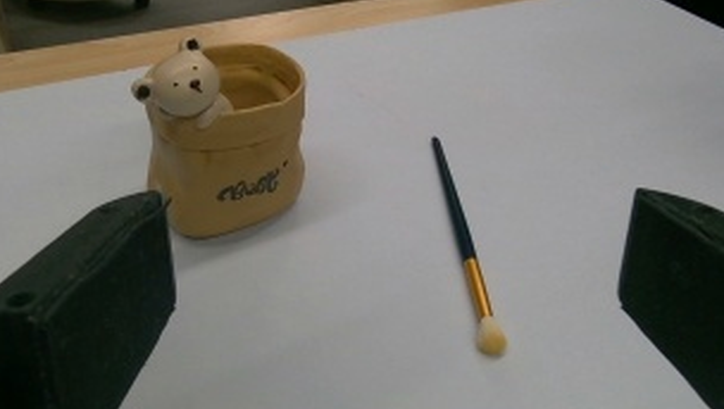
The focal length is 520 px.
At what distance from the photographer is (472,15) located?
0.524m

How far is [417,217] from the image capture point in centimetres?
30.4

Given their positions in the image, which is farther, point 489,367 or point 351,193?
point 351,193

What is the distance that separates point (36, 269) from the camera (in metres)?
0.066

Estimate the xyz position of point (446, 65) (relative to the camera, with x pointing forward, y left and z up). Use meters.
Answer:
(0.441, -0.072, 0.119)

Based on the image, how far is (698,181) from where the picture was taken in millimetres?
358

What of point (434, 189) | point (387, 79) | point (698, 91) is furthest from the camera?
point (698, 91)

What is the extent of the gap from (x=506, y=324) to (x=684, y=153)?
8.98 inches

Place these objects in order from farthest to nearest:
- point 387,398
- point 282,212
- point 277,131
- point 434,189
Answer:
point 434,189 → point 282,212 → point 277,131 → point 387,398

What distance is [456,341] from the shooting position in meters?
0.247

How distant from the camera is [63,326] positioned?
61mm

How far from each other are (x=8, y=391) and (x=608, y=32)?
588 millimetres

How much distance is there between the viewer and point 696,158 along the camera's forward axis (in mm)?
380

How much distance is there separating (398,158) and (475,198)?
0.056 metres

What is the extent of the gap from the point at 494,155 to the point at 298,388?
0.210m

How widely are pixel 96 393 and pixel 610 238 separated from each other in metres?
0.301

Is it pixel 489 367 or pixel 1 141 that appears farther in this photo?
pixel 1 141

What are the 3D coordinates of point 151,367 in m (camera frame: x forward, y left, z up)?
(0.219, 0.090, -0.069)

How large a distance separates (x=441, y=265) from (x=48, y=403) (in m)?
0.233

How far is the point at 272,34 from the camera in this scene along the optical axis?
1.591 feet

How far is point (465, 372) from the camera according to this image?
236 millimetres

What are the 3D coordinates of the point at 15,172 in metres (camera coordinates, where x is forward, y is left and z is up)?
(0.292, 0.202, 0.019)

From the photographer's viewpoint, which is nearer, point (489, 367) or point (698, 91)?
point (489, 367)
